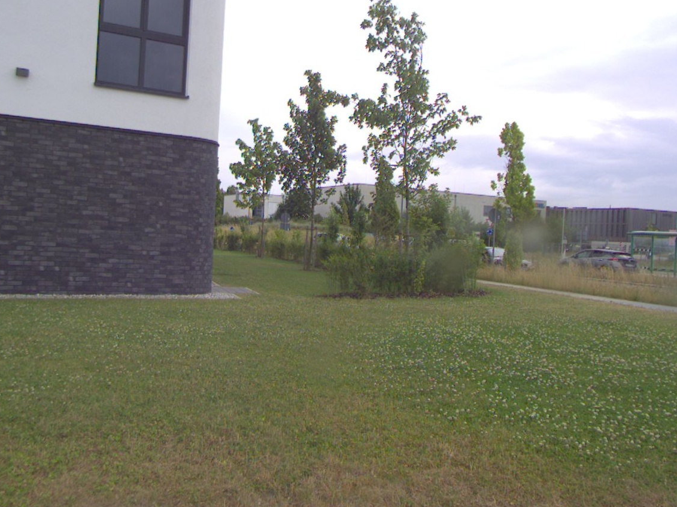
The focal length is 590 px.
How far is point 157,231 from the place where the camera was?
34.7ft

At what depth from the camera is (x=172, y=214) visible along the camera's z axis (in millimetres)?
10703

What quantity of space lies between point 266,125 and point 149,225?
17.7 m

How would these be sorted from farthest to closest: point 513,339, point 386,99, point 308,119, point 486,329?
point 308,119, point 386,99, point 486,329, point 513,339

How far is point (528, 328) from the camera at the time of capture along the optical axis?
839 centimetres

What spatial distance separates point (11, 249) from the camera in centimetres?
928

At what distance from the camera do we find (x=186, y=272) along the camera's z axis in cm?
1091

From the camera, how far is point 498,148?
24378 millimetres

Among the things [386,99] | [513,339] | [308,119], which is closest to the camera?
[513,339]

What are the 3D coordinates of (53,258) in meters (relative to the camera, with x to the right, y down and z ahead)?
(-4.92, 0.10, 9.64)

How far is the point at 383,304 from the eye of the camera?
1027 cm

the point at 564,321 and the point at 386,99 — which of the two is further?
the point at 386,99

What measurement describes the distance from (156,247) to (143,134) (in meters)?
1.99

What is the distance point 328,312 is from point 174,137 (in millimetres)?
4401

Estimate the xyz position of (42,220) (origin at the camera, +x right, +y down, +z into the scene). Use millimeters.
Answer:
(-5038, -534, 9456)

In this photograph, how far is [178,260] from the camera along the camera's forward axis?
1086 cm

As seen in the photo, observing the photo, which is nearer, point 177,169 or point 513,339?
point 513,339

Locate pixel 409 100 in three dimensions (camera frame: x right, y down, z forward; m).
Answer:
(1.63, -3.45, 13.97)

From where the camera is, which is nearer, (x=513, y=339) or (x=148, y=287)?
(x=513, y=339)

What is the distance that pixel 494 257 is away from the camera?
79.9ft

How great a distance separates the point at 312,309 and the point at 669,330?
4.91 metres

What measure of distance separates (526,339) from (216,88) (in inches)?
273

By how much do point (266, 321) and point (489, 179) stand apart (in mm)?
18456
